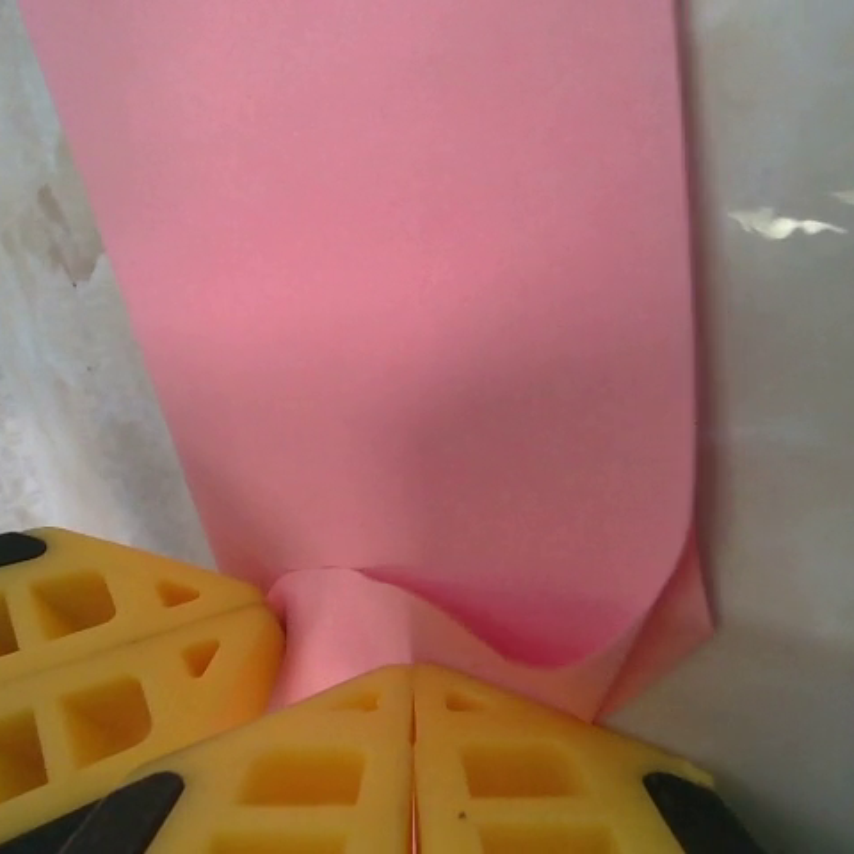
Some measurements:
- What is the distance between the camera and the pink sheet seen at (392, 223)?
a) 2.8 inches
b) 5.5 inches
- a
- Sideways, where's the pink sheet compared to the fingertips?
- Left 0.1 inches
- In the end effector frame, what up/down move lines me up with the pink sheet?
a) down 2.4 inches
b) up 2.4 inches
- b
